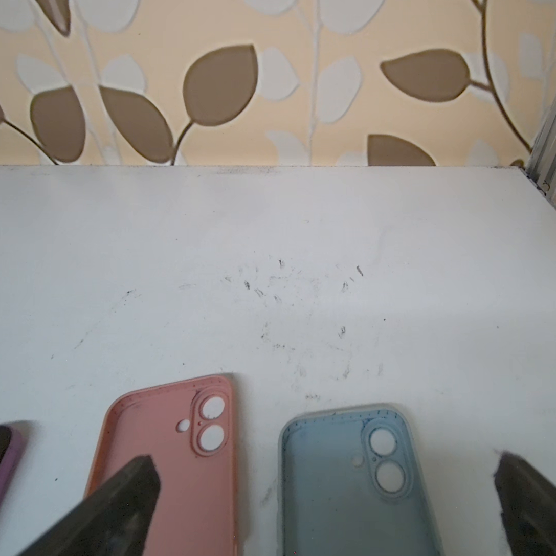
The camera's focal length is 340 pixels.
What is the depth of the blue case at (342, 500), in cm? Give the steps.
Physical span: about 7.6 cm
Edge pixels: (281, 500), (427, 500)
Span in pixels = 427 - 281 = 146 px
Distance = focal length * physical span / span in pixels = 340 * 7.6 / 146 = 17.7 cm
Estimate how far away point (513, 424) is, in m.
0.208
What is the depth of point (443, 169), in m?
0.454
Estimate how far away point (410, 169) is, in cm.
45.4
